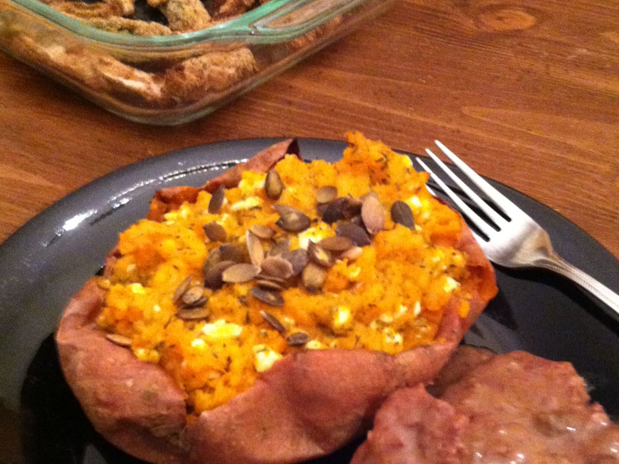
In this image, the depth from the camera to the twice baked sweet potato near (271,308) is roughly 35.6 cm.
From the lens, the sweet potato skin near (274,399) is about 34.6 cm away.
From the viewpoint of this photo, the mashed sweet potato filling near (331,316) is 35.4 cm away.
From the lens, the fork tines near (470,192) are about 42.4 cm away.
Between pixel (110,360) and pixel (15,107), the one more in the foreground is pixel (110,360).
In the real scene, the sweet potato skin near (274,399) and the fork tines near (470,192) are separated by 13.3 cm, point to point.
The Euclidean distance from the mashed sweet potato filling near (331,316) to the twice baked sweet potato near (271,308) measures 2.1 cm.
